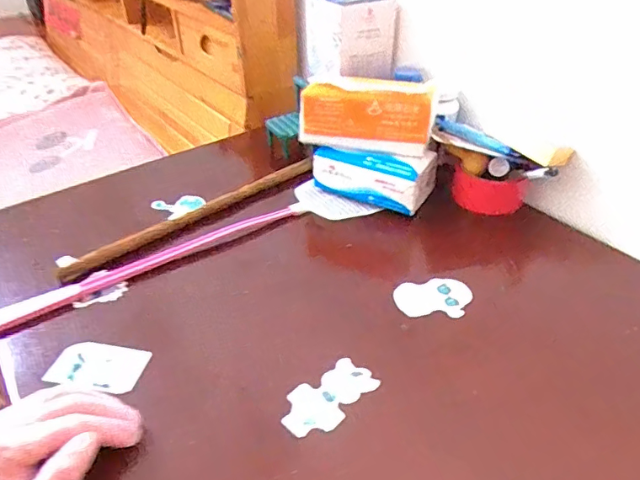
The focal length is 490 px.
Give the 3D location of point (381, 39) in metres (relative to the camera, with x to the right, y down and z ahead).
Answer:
(0.091, -0.295, 0.717)

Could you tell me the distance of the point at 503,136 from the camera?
842 mm

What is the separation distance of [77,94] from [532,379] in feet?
4.947

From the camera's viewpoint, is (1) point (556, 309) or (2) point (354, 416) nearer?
(2) point (354, 416)

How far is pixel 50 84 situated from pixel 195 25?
752mm

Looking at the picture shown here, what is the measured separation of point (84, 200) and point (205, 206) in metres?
0.189

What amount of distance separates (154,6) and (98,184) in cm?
68.3

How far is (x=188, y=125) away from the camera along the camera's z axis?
1232mm

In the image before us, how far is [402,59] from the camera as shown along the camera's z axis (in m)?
0.748

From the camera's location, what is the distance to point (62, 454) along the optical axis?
1.083 ft

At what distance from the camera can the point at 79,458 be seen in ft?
1.091

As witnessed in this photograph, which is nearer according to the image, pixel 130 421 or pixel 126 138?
pixel 130 421

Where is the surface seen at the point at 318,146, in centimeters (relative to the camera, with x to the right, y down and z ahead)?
(-0.2, -12.3, 64.3)

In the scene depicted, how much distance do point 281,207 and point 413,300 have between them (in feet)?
0.729

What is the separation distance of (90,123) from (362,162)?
37.54 inches

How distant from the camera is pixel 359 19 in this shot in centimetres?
68.1

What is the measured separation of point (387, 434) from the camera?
393 mm

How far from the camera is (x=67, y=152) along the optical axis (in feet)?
3.995

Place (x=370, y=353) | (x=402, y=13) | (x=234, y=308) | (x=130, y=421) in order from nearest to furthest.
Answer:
(x=130, y=421)
(x=370, y=353)
(x=234, y=308)
(x=402, y=13)

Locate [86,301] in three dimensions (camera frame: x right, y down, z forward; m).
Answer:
(-0.244, 0.065, 0.511)

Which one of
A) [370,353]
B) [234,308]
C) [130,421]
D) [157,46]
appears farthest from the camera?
[157,46]

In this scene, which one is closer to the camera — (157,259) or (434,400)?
(434,400)

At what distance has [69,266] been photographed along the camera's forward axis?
1.746 ft
